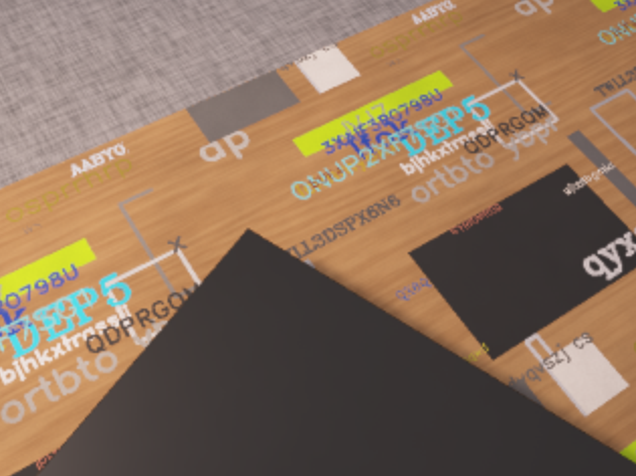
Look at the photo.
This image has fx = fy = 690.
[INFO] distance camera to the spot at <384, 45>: 14.4 inches
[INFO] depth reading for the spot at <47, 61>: 46.3 inches
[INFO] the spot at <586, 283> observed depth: 11.7 inches
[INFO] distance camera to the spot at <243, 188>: 12.4 inches
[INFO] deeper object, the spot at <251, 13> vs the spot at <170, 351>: The spot at <251, 13>
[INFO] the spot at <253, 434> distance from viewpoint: 9.1 inches
